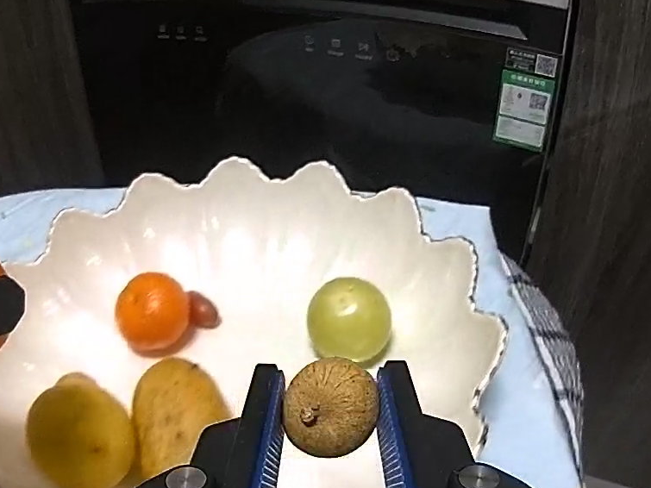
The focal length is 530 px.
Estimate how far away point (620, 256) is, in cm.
43.8
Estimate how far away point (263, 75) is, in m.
0.52
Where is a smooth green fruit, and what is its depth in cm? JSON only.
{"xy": [347, 315], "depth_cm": 27.8}
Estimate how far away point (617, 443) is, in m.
0.56
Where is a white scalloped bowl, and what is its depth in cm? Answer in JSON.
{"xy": [241, 238], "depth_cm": 35.8}
